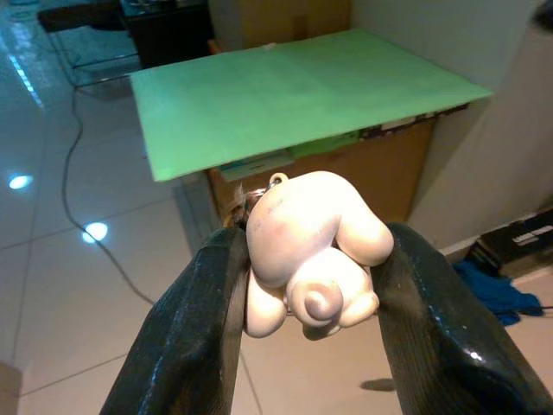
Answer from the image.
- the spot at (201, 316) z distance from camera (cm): 6.2
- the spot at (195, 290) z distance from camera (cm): 6.7
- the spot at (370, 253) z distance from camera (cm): 7.9
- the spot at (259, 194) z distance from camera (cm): 9.6
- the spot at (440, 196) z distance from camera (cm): 87.3
